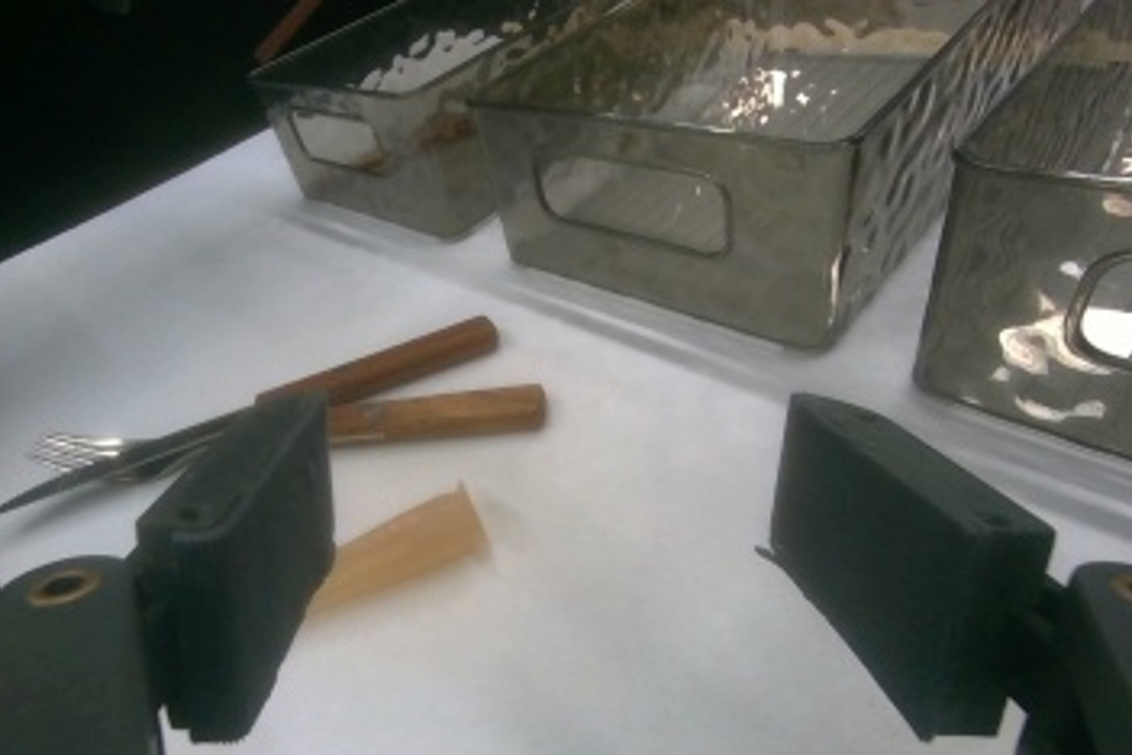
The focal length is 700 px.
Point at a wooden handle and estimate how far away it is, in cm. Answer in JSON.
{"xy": [430, 537], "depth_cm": 20.5}
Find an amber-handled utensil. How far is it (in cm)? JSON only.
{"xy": [459, 343], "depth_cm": 27.6}
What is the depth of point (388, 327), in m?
0.312
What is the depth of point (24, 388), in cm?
34.5
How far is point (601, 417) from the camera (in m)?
0.240
